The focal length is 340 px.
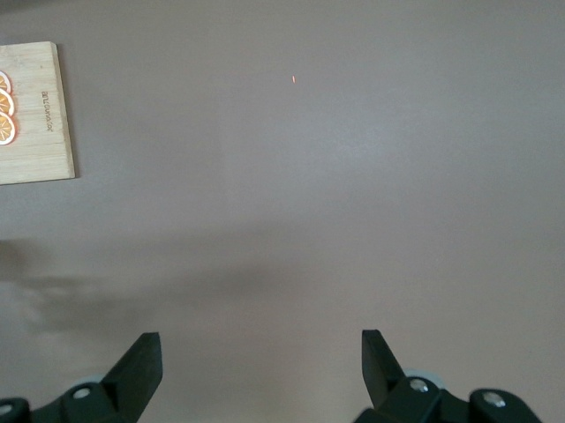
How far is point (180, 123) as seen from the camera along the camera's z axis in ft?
2.021

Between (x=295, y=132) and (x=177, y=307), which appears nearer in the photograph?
(x=295, y=132)

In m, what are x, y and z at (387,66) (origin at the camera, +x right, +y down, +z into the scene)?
(0.180, -0.256, 0.592)

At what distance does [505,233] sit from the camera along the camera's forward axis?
616 mm

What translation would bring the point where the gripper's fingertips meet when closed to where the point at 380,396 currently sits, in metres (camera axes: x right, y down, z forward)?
(0.046, 0.008, -0.039)

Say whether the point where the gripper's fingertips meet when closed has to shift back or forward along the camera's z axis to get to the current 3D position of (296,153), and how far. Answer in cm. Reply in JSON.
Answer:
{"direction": "forward", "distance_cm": 45.1}

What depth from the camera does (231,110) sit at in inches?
24.01

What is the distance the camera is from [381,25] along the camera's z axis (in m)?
0.585

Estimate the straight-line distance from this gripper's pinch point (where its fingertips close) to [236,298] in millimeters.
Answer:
502

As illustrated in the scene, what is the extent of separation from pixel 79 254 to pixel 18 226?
130 millimetres

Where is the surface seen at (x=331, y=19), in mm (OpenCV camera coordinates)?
(81, -335, 586)

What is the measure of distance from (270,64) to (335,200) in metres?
0.266

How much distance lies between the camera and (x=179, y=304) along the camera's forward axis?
654 mm

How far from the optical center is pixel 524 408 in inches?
3.56

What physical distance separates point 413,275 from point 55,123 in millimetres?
707

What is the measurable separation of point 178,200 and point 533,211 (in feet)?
2.118

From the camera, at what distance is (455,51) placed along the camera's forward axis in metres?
0.585

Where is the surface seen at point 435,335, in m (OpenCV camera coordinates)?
(0.286, 0.232, 0.642)

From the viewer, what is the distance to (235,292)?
647mm

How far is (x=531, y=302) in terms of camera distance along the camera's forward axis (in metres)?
0.628

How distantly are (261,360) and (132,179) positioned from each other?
42.4cm

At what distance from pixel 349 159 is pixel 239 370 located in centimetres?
45.7

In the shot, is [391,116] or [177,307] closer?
[391,116]

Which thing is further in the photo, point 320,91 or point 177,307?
point 177,307

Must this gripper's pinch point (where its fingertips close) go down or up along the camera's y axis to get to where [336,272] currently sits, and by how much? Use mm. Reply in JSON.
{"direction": "down", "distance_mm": 52}
